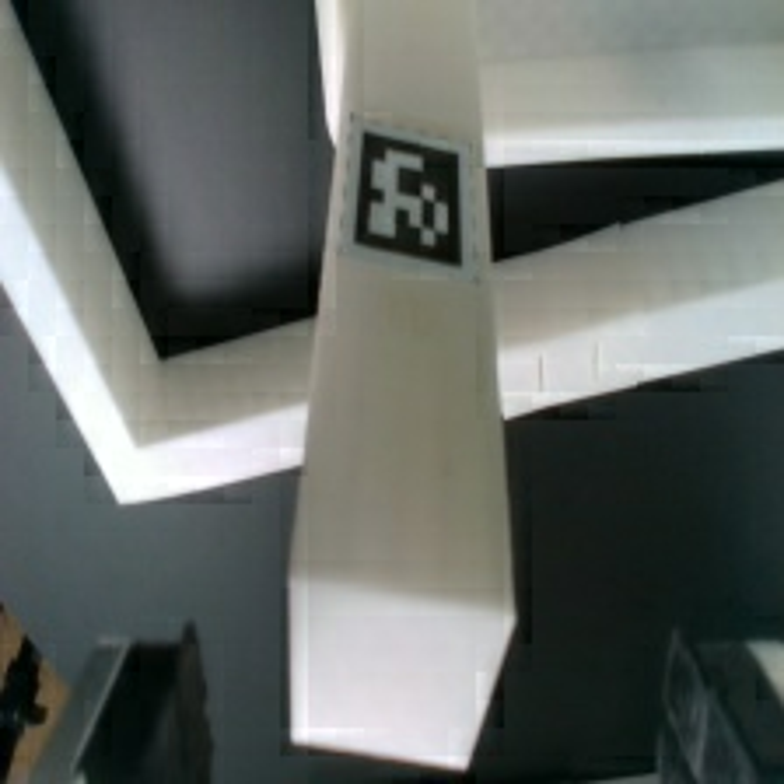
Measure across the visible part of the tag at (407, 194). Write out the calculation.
True size ≈ 2.4 cm
Opposite edges: (349, 191), (472, 198)
Size in pixels = sqrt((472 - 349)^2 + (198 - 191)^2) = 123 px
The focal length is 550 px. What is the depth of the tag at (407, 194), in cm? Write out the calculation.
Depth = focal length * true size / size in pixels = 550 * 2.4 / 123 = 10.7 cm
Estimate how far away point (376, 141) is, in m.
0.112
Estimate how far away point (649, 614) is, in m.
0.336
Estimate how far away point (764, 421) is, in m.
0.266
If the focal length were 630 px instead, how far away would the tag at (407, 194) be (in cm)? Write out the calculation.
Depth = focal length * true size / size in pixels = 630 * 2.4 / 123 = 12.3 cm
